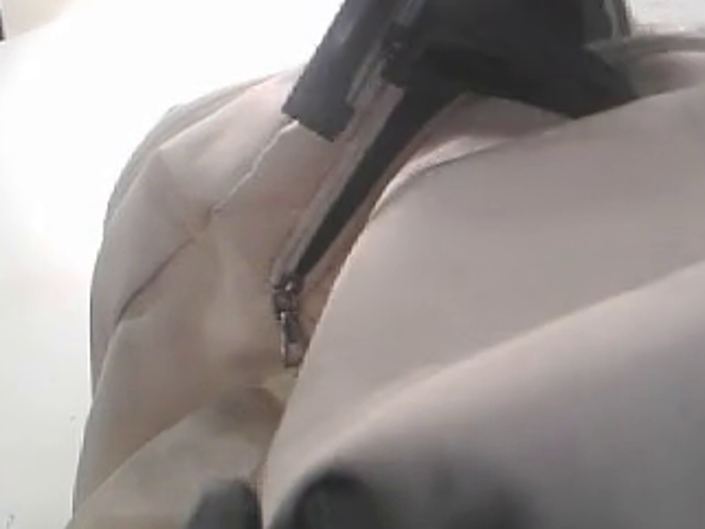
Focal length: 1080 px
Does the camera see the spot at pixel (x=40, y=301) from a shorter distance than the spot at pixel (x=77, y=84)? yes
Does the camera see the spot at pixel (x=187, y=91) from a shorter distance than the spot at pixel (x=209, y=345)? no
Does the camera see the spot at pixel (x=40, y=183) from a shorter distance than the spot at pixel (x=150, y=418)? no
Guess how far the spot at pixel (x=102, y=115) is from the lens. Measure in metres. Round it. 0.93 m
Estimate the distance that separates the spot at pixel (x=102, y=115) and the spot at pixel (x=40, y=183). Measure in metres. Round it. 0.10 m
